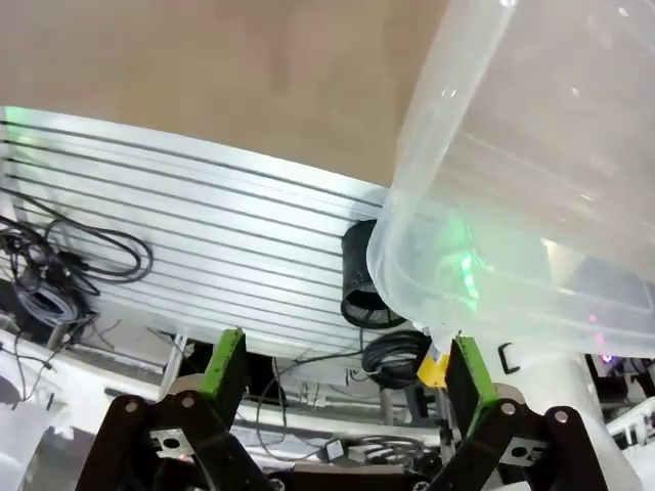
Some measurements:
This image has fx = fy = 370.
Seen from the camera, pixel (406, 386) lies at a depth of 0.661 m.
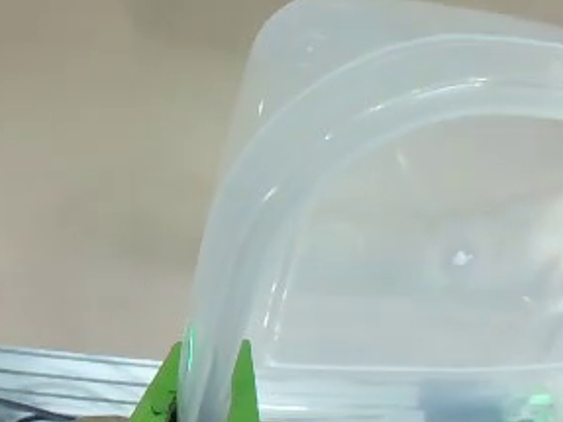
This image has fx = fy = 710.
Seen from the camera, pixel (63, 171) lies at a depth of 0.336 m.
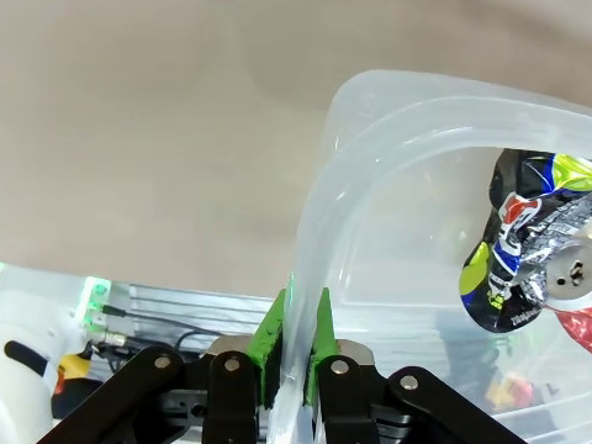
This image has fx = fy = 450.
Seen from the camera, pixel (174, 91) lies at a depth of 0.294 m.
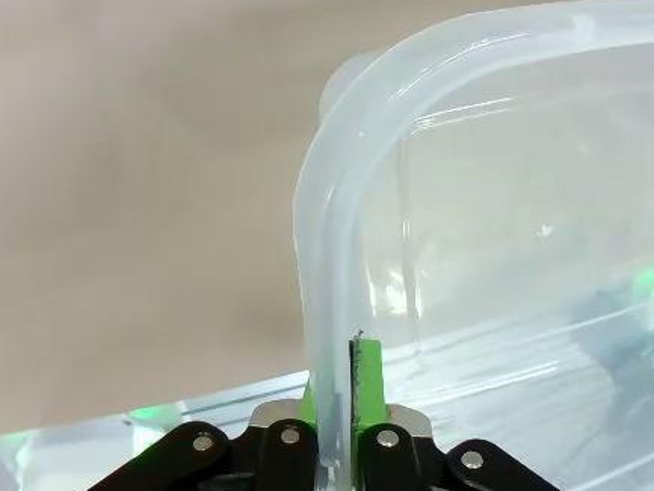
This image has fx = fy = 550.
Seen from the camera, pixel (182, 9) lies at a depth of 0.278 m.
